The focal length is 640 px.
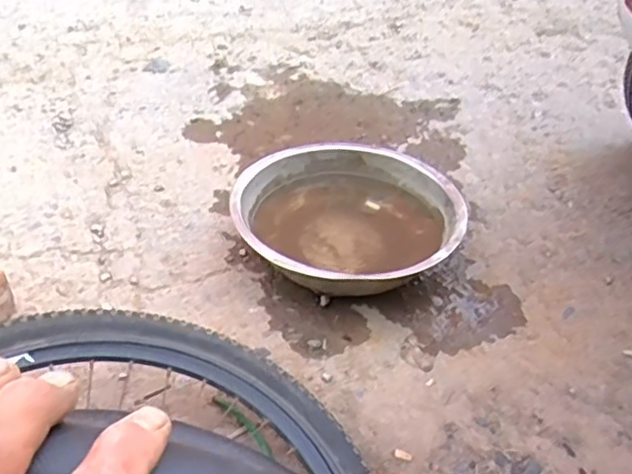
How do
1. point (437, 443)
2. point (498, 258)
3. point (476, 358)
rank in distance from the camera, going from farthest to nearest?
1. point (498, 258)
2. point (476, 358)
3. point (437, 443)

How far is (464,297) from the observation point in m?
1.044

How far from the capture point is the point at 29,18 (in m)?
1.836

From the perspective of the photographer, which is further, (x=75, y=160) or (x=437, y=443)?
(x=75, y=160)

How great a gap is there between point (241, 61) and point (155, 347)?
1.071 meters

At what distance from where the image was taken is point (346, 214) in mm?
1171

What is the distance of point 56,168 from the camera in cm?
128.7

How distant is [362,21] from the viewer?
74.36 inches

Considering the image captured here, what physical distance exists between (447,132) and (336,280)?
64.4cm

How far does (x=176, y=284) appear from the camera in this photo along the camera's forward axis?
104.6cm

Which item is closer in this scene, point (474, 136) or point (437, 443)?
point (437, 443)

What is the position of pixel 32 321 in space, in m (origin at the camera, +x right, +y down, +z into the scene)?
(-0.327, 0.098, 0.722)

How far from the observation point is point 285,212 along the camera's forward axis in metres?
1.152

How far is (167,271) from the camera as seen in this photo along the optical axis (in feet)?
3.506

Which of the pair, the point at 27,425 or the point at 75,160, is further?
the point at 75,160

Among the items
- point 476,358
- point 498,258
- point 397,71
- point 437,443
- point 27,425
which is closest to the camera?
point 27,425

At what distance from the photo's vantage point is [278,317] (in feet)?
3.289

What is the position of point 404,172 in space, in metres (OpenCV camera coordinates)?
(0.162, -0.118, 1.180)

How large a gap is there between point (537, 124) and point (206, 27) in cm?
94.7

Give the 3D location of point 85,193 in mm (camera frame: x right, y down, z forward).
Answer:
(-443, -83, 1224)

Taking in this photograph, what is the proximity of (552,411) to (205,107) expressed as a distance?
0.997 m

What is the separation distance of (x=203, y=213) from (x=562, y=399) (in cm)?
69.0

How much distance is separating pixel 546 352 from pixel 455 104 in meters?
0.742
